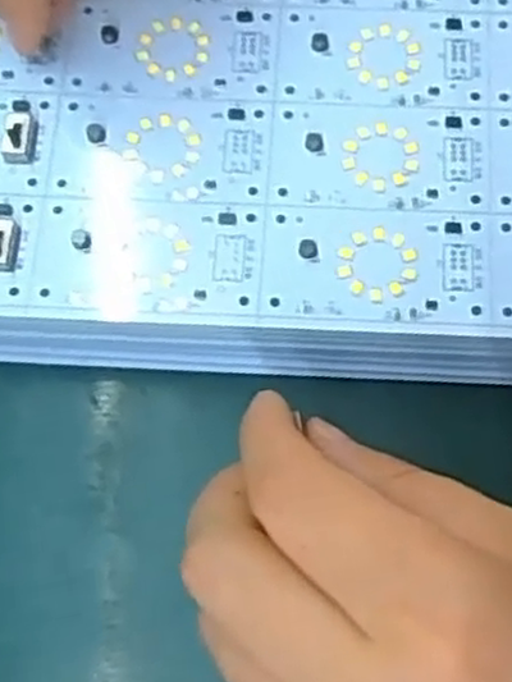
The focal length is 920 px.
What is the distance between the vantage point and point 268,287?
0.241m

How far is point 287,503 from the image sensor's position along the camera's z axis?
16.9 centimetres

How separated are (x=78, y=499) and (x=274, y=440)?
3.73 inches

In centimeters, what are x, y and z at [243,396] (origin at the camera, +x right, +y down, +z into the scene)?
(-0.3, 1.6, 26.5)

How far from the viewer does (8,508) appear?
0.262m

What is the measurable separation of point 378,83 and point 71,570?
160mm

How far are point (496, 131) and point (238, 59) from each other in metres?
0.076

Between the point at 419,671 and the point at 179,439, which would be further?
the point at 179,439

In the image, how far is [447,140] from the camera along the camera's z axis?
0.824ft

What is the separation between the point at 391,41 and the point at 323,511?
15.3 cm

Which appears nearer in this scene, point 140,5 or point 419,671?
point 419,671

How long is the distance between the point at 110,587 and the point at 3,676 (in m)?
0.035

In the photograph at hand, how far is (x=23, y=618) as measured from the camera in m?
0.253

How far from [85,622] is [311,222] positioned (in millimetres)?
124

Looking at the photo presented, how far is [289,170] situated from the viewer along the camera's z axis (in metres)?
0.252

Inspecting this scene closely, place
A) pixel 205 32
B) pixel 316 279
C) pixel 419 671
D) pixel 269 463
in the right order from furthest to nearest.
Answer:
pixel 205 32, pixel 316 279, pixel 269 463, pixel 419 671

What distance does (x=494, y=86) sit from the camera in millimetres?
255

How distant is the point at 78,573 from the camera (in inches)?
10.04

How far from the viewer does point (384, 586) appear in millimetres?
154

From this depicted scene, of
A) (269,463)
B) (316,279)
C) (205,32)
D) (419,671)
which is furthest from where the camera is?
(205,32)

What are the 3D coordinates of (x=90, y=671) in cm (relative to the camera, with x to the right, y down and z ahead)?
(-4.3, 8.7, 24.7)

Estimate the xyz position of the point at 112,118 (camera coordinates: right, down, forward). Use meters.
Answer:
(-0.040, -0.062, 0.260)

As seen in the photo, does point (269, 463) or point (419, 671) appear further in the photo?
point (269, 463)
